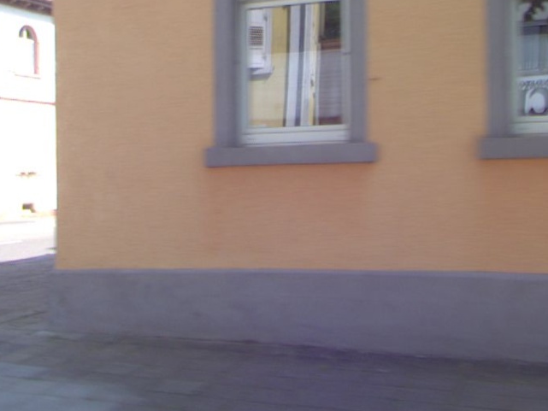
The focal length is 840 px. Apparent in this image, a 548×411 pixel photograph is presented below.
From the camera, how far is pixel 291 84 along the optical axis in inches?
278

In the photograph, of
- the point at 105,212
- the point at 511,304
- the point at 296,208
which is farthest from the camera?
the point at 105,212

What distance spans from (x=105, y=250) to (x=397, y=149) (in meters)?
2.62

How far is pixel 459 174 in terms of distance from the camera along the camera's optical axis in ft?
21.1

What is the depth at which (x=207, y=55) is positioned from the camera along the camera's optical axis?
22.8 ft

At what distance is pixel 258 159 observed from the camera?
678 cm

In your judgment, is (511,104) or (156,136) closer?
(511,104)

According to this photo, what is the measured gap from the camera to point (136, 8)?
280 inches

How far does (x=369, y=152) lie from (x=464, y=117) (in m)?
0.74

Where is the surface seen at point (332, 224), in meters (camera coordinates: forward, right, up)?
(6.68, 0.45, -0.14)

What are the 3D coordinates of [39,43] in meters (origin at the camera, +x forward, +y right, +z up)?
(32.46, -9.30, 6.20)

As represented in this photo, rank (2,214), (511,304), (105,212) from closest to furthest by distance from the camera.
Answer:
(511,304) < (105,212) < (2,214)

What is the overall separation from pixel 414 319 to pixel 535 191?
1257mm

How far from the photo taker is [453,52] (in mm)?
6404

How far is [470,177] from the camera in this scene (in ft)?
21.0

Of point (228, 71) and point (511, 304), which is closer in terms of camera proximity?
point (511, 304)

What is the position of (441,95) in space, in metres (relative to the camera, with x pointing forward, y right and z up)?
(6.43, 1.25, 0.80)

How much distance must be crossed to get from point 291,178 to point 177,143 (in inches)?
40.5

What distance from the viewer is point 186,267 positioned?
702cm

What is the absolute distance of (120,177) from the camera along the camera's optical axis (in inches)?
283

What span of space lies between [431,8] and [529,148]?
4.05 ft

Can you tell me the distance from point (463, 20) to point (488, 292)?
194 centimetres

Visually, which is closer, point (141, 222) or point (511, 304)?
point (511, 304)
